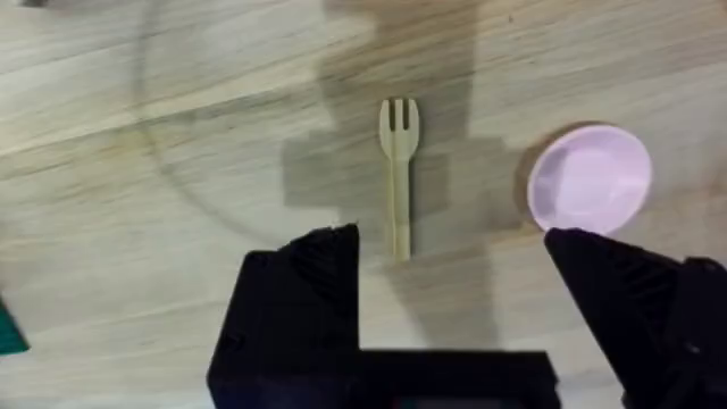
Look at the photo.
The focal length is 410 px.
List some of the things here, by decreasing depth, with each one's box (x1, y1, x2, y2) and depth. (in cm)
1. pink bowl: [527, 125, 652, 235], 27.4 cm
2. wooden fork: [379, 99, 419, 261], 26.1 cm

